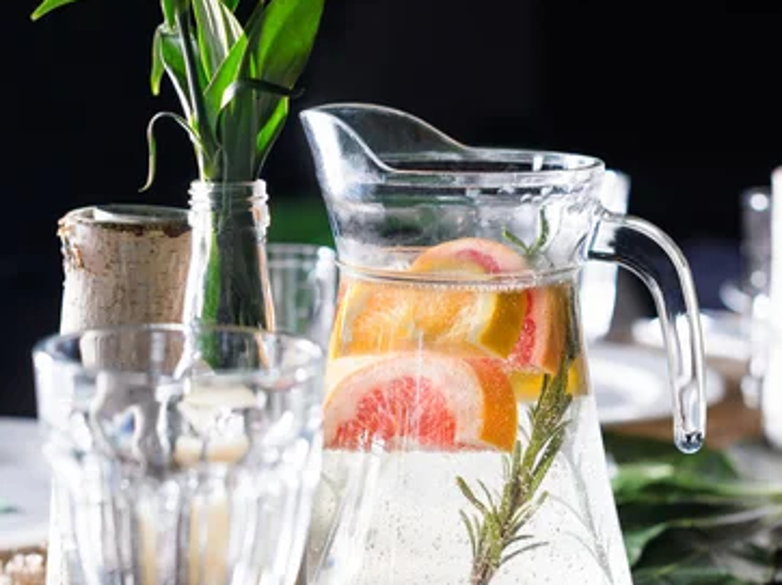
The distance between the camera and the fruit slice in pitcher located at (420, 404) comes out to 99 cm.
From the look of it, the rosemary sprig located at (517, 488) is 99 cm from the camera.
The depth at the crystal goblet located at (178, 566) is 84 cm.
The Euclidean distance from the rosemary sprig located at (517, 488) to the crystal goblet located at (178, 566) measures 19 cm.
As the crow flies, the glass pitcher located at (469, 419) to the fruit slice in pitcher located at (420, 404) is 2 cm.
